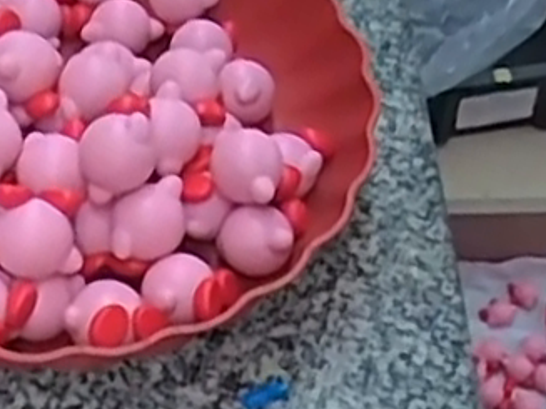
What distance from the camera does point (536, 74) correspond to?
145.7cm

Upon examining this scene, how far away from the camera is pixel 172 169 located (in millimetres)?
431

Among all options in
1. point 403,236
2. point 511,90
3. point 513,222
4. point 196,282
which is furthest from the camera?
point 511,90

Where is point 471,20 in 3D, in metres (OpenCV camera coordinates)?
(0.283, -0.262, 1.537)

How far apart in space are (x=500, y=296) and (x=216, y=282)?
3.275 ft

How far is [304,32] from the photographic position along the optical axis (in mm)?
498

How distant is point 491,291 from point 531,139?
1.111 ft

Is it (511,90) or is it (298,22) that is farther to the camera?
(511,90)

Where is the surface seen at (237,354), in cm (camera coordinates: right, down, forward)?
(-1.4, 5.9, 42.8)

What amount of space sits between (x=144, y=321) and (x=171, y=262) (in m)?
0.030

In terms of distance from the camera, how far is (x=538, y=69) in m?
1.454

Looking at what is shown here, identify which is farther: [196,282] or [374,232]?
[374,232]

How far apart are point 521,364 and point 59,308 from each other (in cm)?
96.2

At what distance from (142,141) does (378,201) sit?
0.409 ft

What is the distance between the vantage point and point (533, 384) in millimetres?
1271

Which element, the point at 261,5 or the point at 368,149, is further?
the point at 261,5

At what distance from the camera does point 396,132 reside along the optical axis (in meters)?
0.507

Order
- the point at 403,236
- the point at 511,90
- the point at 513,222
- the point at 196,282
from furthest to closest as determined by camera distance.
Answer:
the point at 511,90 > the point at 513,222 > the point at 403,236 > the point at 196,282

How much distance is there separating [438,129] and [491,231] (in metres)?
0.270

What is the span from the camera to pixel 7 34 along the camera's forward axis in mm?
455

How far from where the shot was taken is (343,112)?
47.2cm

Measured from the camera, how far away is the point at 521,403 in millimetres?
1230

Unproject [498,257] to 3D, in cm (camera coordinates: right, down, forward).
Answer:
(27.9, 6.6, 134.4)
